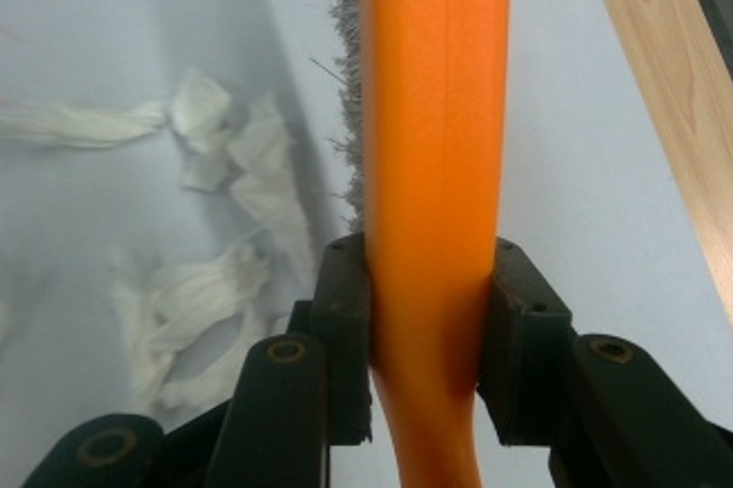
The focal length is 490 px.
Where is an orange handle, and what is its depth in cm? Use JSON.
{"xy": [433, 21], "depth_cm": 7.3}
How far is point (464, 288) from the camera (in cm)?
8.5
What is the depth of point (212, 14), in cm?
18.9
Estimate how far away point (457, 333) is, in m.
0.09
